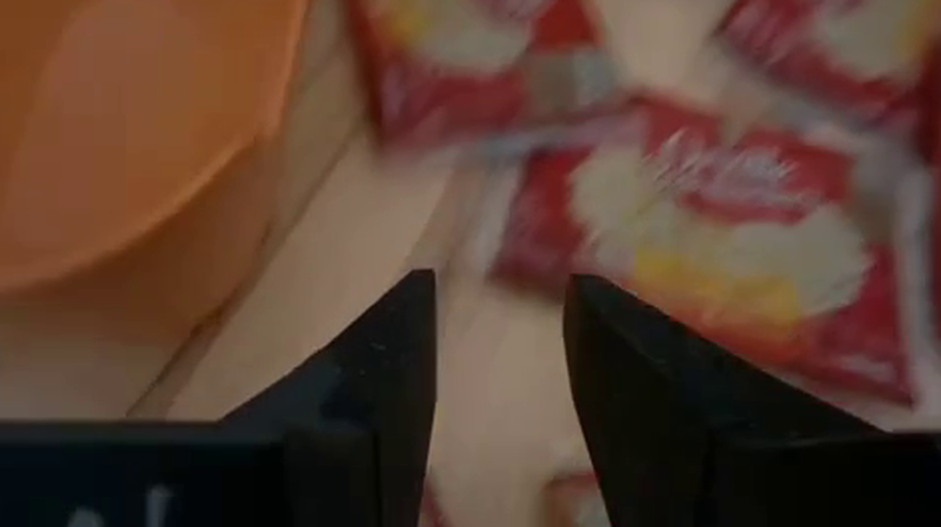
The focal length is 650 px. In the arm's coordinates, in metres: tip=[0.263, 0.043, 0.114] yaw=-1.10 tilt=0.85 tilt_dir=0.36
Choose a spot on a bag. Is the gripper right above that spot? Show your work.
Bag: pixel (710, 238)
Spot straight below the gripper: (434, 419)
Offset right in the picture ≈ 0.107 m
Offset up in the picture ≈ 0.070 m
Picture right, in the arm's axes = (cos(yaw), sin(yaw)) = (cos(-1.10), sin(-1.10)) = (0.454, -0.891)
Picture up, in the arm's axes = (-sin(yaw), cos(yaw)) = (0.891, 0.454)
Move = offset right * picture right + offset up * picture up = 0.107 * (0.454, -0.891) + 0.070 * (0.891, 0.454) = (0.111, -0.064) m
New position = tip + move = (0.263, 0.043) + (0.111, -0.064) = (0.374, -0.021) m
Distance to move = sqrt(0.111^2 + (-0.064)^2) = 0.128 m
Lined up (within 0.02 m)? 0.128 >= 0.02, so no
